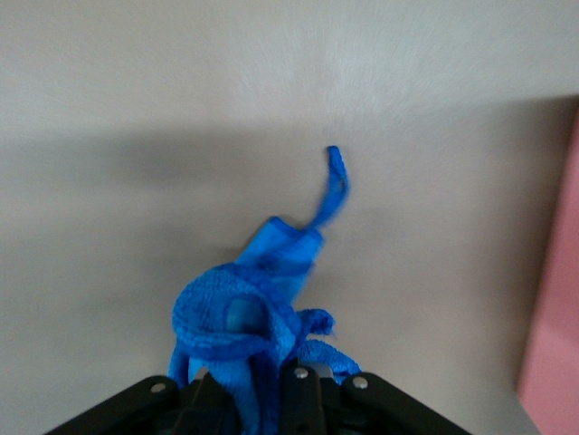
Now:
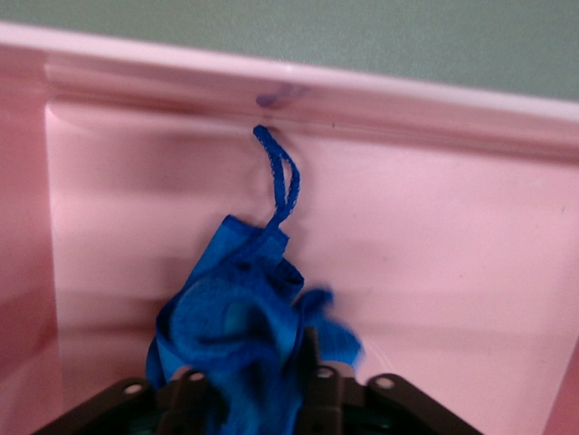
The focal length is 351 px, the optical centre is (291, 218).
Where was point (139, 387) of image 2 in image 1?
on the gripper
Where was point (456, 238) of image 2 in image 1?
out of view
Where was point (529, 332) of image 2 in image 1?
out of view
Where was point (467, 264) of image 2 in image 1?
out of view
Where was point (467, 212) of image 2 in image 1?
out of view
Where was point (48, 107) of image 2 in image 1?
out of view
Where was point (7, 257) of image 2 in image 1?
out of view
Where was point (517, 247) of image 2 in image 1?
out of view
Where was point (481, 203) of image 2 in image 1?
out of view
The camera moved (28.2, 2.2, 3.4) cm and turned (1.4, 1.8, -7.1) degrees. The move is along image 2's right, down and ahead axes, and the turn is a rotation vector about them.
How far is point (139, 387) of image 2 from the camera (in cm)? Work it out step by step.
Same point in image 1: it moves with the camera, so can't triangulate
Depth ≈ 10.9 cm
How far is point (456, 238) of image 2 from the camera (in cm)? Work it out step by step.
Same point in image 1: out of view, so can't triangulate
Depth ≈ 18.1 cm
